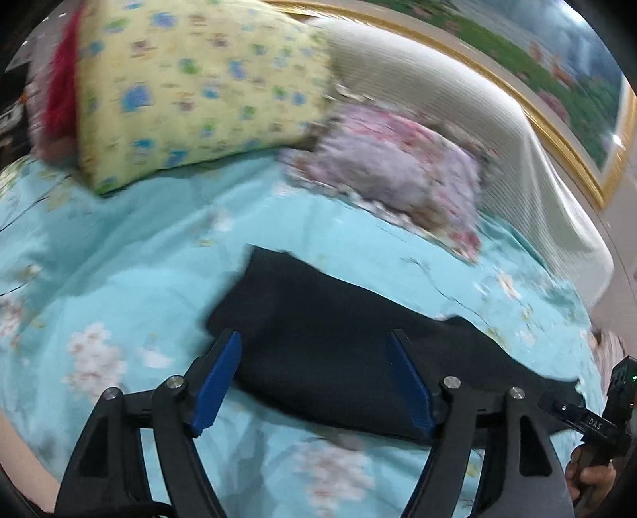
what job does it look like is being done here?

handling or folding a black cloth

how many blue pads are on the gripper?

two pads

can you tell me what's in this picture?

a black piece of cloth lies on a light-blue floral bed cover with pillows behind it, a gold-framed picture at the top right, and black gripper arms with blue pads in front.

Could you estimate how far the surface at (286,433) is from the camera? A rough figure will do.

That's 0.15 m.

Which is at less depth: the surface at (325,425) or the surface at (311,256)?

That would be the surface at (325,425).

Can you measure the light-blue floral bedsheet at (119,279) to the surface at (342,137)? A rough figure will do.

Around 0.44 m.

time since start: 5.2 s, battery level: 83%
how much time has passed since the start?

5.2 s have passed since the start.

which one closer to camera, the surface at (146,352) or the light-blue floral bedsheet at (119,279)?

Closer: the surface at (146,352)

